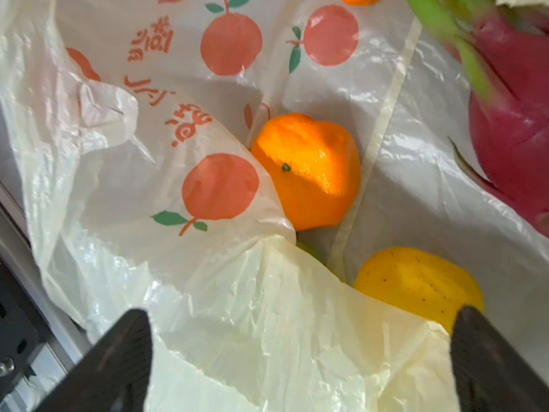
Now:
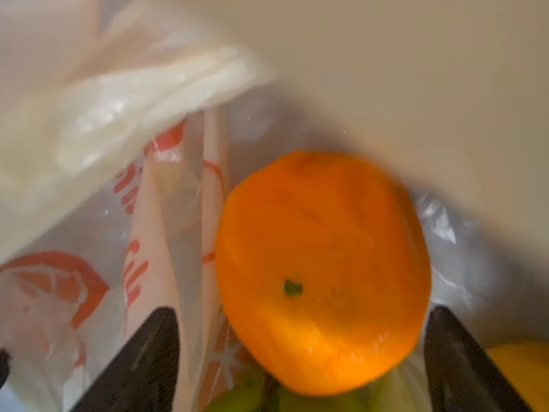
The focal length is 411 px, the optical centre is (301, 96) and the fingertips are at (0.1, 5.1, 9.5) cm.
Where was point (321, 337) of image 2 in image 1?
[297, 195]
